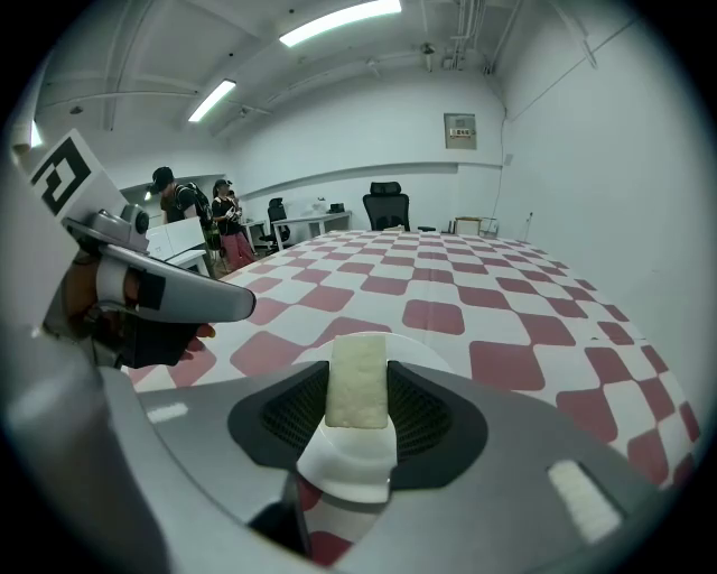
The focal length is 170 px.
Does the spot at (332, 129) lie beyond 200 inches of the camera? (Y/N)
N
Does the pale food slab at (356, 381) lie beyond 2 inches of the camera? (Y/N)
Y
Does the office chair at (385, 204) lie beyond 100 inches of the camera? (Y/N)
N
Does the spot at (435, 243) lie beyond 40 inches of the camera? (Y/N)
N
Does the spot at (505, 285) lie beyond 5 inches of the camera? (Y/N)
Y
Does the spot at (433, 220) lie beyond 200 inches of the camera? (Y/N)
N
